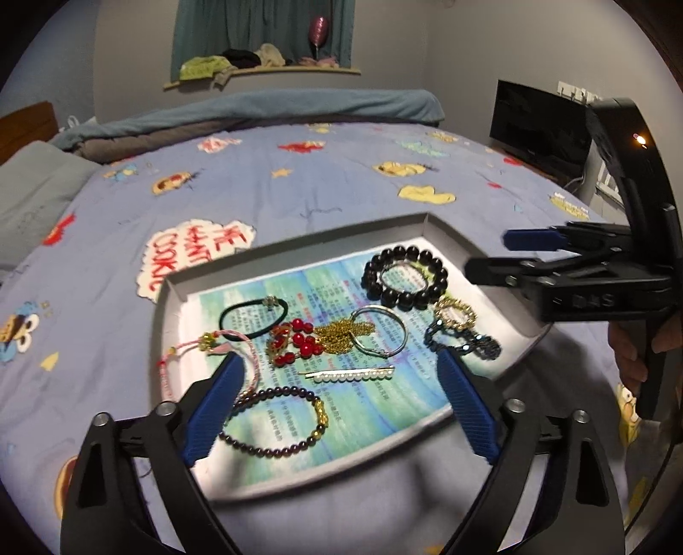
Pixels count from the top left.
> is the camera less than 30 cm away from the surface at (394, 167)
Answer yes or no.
no
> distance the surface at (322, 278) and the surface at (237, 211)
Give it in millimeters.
196 mm
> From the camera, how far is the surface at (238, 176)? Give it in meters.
0.457 m
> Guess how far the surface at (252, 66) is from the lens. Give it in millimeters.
1465 mm
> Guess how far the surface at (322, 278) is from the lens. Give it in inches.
9.8 in
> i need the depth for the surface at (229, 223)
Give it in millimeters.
324 mm
